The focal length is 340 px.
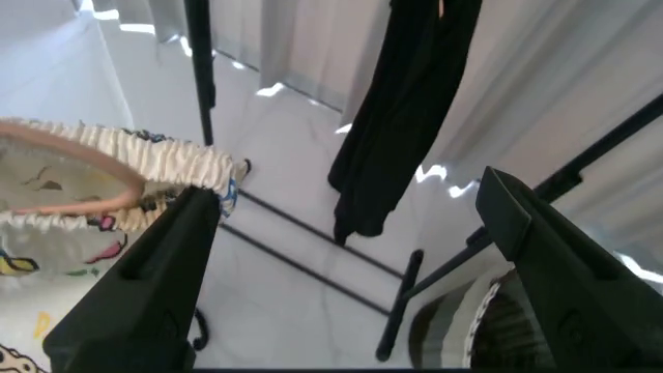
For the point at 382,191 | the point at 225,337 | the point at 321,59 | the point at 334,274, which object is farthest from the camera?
the point at 321,59

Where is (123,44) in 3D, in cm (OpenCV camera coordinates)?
(-91.8, -63.4, 146.2)

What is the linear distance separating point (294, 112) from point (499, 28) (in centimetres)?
84.7

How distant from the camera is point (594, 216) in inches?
53.61

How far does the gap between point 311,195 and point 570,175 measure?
89.5 cm

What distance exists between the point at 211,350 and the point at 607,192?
1492 mm

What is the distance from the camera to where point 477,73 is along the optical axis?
110.6cm

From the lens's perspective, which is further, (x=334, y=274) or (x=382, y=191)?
(x=334, y=274)

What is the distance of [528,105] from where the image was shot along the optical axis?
1108 mm

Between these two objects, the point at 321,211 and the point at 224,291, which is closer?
the point at 224,291

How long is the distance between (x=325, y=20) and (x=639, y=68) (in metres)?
0.970

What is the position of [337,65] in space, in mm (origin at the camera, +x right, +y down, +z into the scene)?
(27, -496, 1365)

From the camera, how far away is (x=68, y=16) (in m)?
1.466

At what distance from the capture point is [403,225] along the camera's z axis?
1317 mm

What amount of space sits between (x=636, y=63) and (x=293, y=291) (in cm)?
117.9

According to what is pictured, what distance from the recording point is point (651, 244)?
1354mm

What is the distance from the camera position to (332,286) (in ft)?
3.647

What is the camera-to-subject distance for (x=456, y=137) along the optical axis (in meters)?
1.316

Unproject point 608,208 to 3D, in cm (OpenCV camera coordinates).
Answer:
(110.2, 8.7, 130.7)

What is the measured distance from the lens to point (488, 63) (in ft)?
3.466

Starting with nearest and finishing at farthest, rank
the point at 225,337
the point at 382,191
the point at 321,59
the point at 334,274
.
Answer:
the point at 382,191, the point at 225,337, the point at 334,274, the point at 321,59

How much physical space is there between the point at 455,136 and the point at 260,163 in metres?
0.775

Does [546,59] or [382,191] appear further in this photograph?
[546,59]
